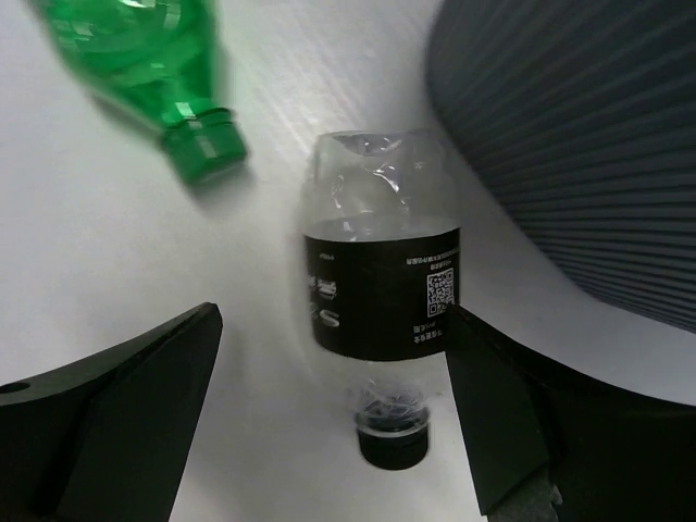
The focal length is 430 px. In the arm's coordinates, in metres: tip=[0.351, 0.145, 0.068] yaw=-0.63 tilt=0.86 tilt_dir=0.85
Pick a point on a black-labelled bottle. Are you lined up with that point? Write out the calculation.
Black-labelled bottle: pixel (397, 236)
Spot straight below the gripper: (330, 314)
Gap right in the image ≈ 0.020 m
Gap up in the image ≈ 0.027 m
Image right, in the arm's axes = (cos(yaw), sin(yaw)) = (cos(-0.63), sin(-0.63)) = (0.808, -0.589)
Image up, in the arm's axes = (-sin(yaw), cos(yaw)) = (0.589, 0.808)
Move = gap right * image right + gap up * image up = 0.020 * (0.808, -0.589) + 0.027 * (0.589, 0.808) = (0.032, 0.010) m
New position = tip + move = (0.351, 0.145) + (0.032, 0.010) = (0.383, 0.155) m
Distance to move = sqrt(0.032^2 + 0.010^2) = 0.034 m
Lined up (within 0.02 m)? 0.034 >= 0.02, so no
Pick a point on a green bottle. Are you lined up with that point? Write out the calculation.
Green bottle: pixel (144, 53)
Spot straight below the gripper: (330, 314)
Gap right in the image ≈ -0.065 m
Gap up in the image ≈ 0.090 m
Image right, in the arm's axes = (cos(yaw), sin(yaw)) = (cos(-0.63), sin(-0.63)) = (0.808, -0.589)
Image up, in the arm's axes = (-sin(yaw), cos(yaw)) = (0.589, 0.808)
Move = gap right * image right + gap up * image up = -0.065 * (0.808, -0.589) + 0.090 * (0.589, 0.808) = (0.000, 0.111) m
New position = tip + move = (0.351, 0.145) + (0.000, 0.111) = (0.351, 0.256) m
Distance to move = sqrt(0.000^2 + 0.111^2) = 0.111 m
Lined up (within 0.02 m)? 0.111 >= 0.02, so no
